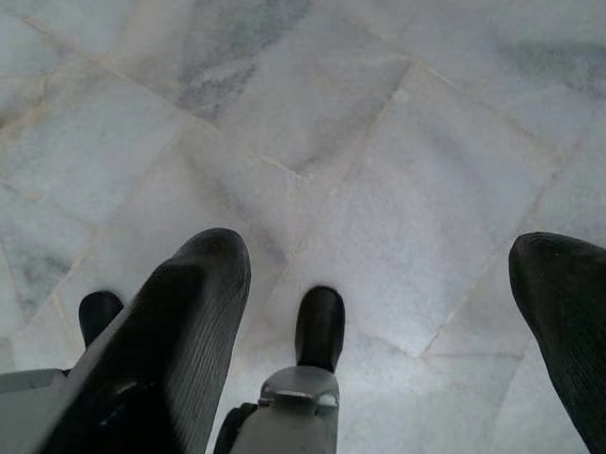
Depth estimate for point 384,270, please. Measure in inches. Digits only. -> 25.7
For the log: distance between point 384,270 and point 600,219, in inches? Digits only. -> 13.5
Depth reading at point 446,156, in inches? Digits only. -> 25.9
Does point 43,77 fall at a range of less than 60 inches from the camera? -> yes
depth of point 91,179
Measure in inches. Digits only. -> 27.1
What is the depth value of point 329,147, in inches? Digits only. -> 26.3
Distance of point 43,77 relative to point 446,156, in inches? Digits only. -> 25.8
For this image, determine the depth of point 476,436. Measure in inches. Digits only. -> 25.0
